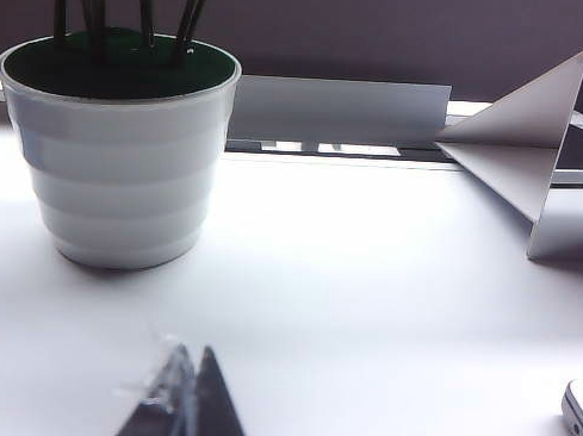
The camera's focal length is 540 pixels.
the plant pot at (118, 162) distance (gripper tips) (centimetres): 24
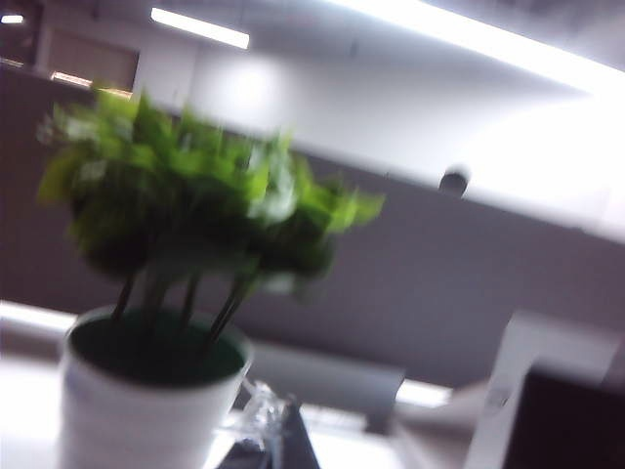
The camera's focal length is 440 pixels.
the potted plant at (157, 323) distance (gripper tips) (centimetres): 37
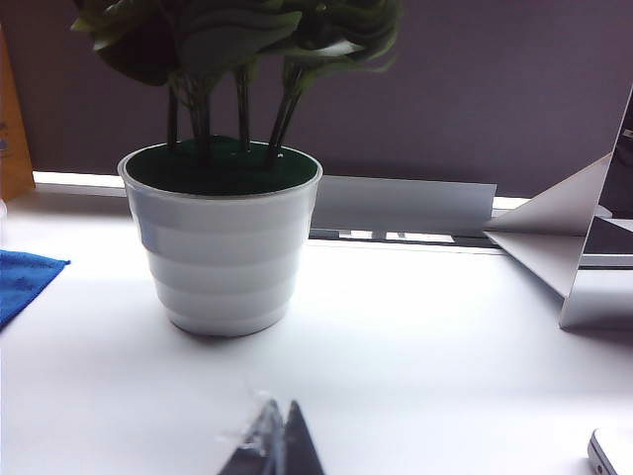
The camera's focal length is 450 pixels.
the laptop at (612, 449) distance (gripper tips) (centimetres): 27
